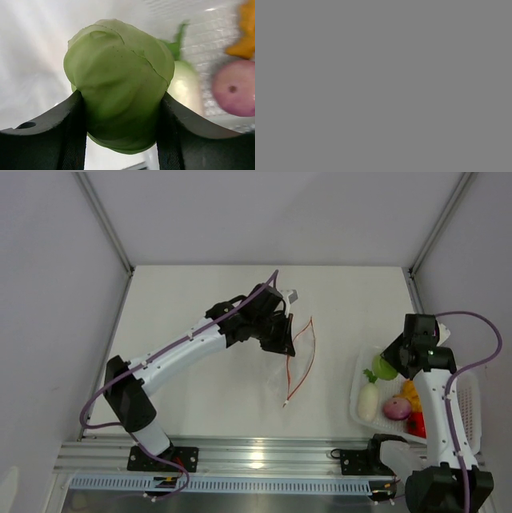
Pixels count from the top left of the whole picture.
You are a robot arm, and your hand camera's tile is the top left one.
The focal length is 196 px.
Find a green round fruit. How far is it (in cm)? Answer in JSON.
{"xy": [121, 81], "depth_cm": 11.3}
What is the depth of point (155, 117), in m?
0.120
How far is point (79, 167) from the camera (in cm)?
10.5
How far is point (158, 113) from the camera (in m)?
0.121
